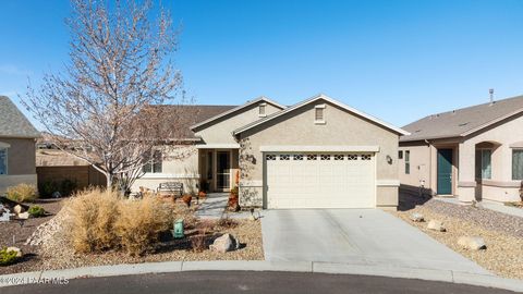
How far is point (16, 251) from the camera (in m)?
7.418
